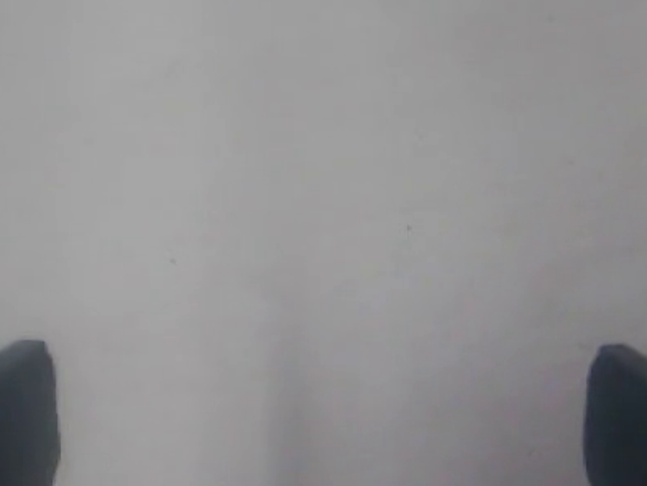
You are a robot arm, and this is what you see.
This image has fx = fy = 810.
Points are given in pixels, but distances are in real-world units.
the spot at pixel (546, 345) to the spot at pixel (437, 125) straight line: 7.4 cm
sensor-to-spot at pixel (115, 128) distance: 27.9 cm
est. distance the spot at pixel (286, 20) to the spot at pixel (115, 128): 7.0 cm
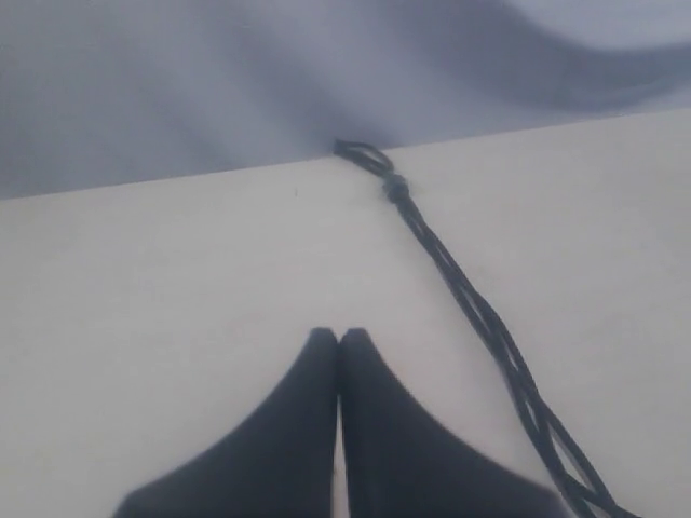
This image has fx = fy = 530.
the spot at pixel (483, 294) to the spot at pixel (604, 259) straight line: 13.8 cm
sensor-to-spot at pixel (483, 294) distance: 47.6 cm
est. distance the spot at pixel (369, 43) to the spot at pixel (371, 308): 44.0 cm
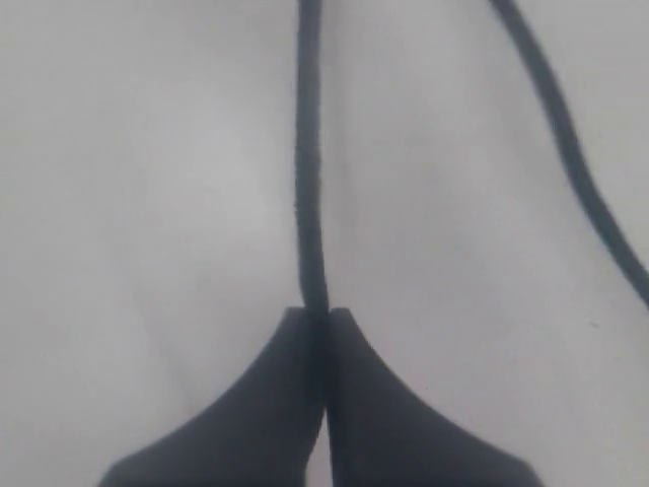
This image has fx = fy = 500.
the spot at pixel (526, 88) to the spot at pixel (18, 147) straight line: 18.9 cm
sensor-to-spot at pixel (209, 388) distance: 18.7 cm
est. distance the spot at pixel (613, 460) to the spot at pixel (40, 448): 21.2 cm
